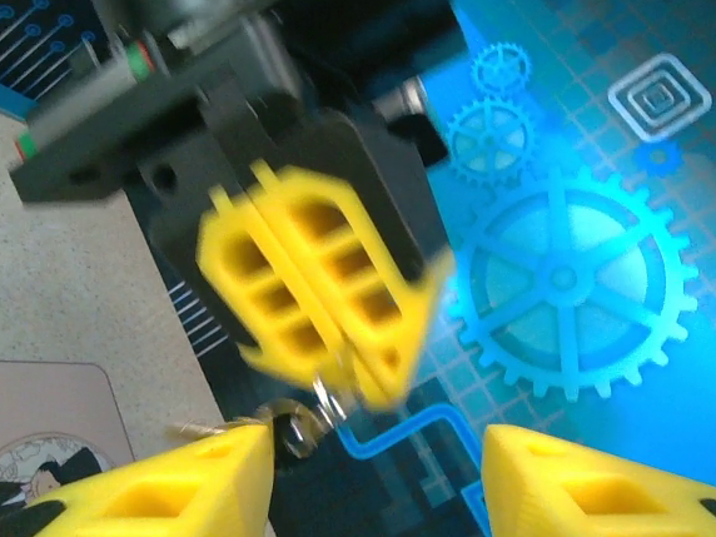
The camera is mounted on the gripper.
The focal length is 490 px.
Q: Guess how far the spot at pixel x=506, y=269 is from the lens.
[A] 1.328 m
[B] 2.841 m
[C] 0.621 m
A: C
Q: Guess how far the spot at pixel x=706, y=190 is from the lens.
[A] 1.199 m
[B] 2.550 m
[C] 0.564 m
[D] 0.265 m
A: C
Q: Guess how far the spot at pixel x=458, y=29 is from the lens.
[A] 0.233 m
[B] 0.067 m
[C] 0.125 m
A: C
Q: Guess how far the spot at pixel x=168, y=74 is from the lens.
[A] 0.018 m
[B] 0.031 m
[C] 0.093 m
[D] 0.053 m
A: C
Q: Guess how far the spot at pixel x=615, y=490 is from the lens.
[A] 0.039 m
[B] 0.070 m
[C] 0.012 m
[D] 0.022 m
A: B
